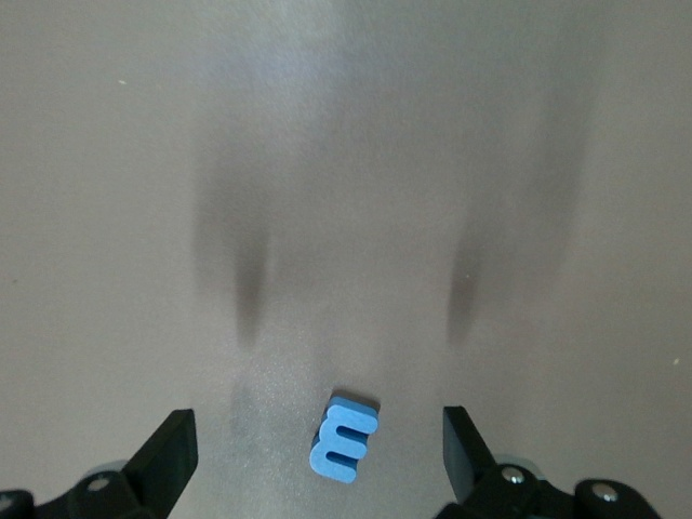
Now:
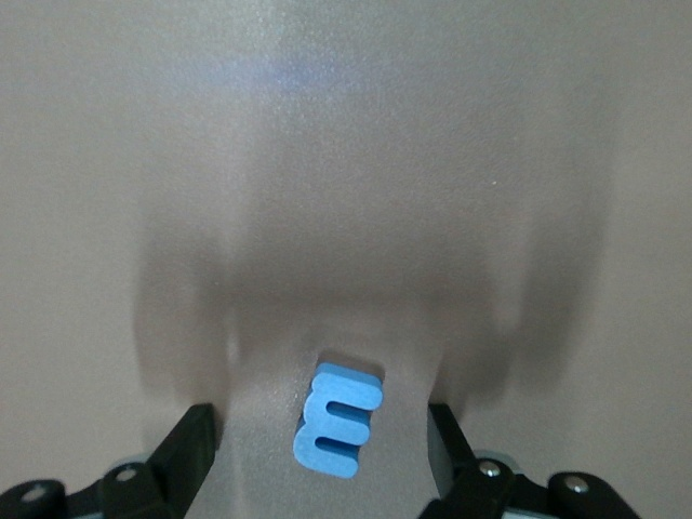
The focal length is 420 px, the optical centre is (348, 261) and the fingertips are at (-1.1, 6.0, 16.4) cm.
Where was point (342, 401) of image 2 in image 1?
[348, 426]
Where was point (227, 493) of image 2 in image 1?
[253, 491]
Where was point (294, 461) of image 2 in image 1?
[309, 468]
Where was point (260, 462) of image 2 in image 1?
[282, 467]
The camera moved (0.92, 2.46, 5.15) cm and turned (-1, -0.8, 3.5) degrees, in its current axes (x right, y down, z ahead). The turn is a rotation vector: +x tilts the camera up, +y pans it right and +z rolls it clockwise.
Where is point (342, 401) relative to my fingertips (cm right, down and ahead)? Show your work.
In image 1: (348, 426)
Lens distortion: small
Corrected for the turn = (348, 426) rotated by (1, 0.8, -3.5) degrees = (364, 417)
Parallax in x = 364 - 342 = 22 px
Pixels from centre = 364 - 348 = 16 px
Depth = (focal length * move right - pixels from centre * move ahead) / parallax = (420 * 0.92 - 16 * 5.15) / 22 = (386.4 - 82.4) / 22 = 304 / 22 = 13.8 cm
Right of the camera = (x - centre x) * depth / focal length = (342 - 348) * 13.8 / 420 = -0.2 cm
Down from the camera = (y - centre y) * depth / focal length = (401 - 261) * 13.8 / 420 = 4.6 cm
Offset = (right, down, depth) - fingertips = (-0.2, 4.6, 13.8) - (-1.1, 6.0, 16.4) = (0.9, -1.4, -2.6) cm
Between the fingers? maybe
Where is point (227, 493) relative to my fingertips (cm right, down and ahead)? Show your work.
In image 1: (253, 491)
Lens distortion: small
Corrected for the turn = (253, 491) rotated by (1, 0.8, -3.5) degrees = (274, 486)
Parallax in x = 274 - 227 = 47 px
Pixels from centre = 274 - 348 = -74 px
Depth = (focal length * move right - pixels from centre * move ahead) / parallax = (420 * 0.92 - (-74) * 5.15) / 47 = (386.4 - (-381.1)) / 47 = 767.5 / 47 = 16.3 cm
Right of the camera = (x - centre x) * depth / focal length = (227 - 348) * 16.3 / 420 = -4.7 cm
Down from the camera = (y - centre y) * depth / focal length = (493 - 261) * 16.3 / 420 = 9.0 cm
Offset = (right, down, depth) - fingertips = (-4.7, 9.0, 16.3) - (-1.1, 6.0, 16.4) = (-3.6, 3.0, -0.1) cm
Between the fingers? no
